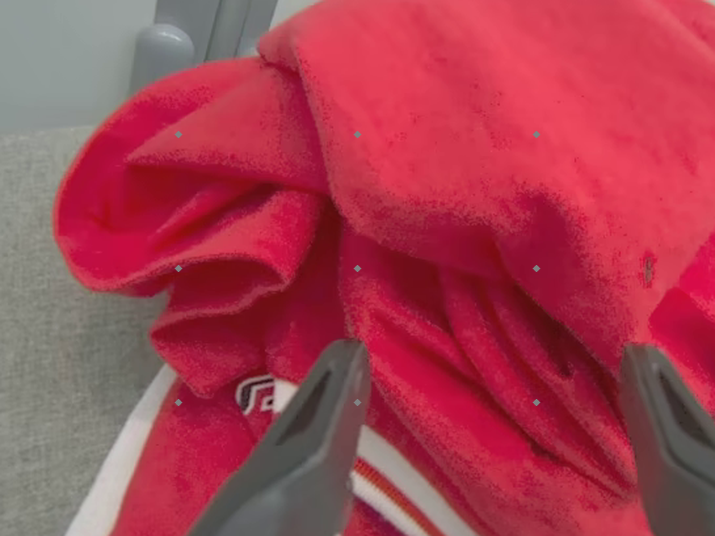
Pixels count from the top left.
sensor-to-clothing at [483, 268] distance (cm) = 11.4
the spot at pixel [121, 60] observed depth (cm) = 47.3
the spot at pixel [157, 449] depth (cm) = 14.1
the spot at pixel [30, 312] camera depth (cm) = 16.6
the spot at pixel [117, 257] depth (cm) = 13.8
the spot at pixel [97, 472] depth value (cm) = 13.9
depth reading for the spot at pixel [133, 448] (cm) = 14.2
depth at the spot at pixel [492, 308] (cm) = 11.8
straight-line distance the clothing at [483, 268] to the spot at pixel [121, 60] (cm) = 42.4
